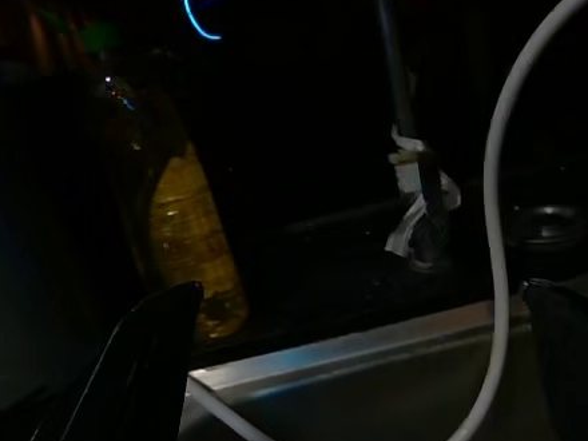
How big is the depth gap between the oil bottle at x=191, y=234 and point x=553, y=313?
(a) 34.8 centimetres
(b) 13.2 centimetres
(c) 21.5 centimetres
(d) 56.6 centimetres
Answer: (a) 34.8 centimetres
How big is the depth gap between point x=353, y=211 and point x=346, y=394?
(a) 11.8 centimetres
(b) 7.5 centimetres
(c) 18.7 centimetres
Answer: (b) 7.5 centimetres
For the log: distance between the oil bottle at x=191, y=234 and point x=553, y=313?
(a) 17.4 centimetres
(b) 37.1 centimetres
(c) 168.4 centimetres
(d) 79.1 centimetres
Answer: (b) 37.1 centimetres
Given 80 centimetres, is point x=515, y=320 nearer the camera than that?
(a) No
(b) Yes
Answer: (b) Yes
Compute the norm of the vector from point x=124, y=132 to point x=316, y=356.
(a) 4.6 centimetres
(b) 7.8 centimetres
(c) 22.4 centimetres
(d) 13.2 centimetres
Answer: (c) 22.4 centimetres
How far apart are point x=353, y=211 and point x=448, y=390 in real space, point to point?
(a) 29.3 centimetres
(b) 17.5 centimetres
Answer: (b) 17.5 centimetres
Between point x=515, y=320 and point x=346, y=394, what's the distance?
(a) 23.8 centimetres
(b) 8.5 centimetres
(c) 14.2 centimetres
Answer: (c) 14.2 centimetres
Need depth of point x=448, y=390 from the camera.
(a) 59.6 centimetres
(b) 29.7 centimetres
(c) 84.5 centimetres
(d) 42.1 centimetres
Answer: (d) 42.1 centimetres
